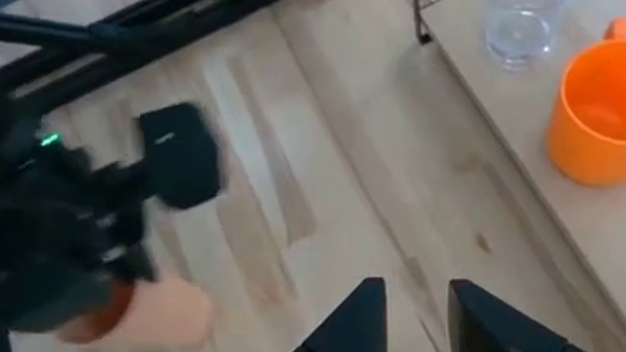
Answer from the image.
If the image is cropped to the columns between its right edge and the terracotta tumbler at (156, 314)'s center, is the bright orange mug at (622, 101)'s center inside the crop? yes
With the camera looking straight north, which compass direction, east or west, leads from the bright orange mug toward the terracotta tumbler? west
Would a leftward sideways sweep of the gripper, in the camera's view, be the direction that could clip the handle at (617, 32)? no
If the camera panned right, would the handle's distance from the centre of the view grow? no
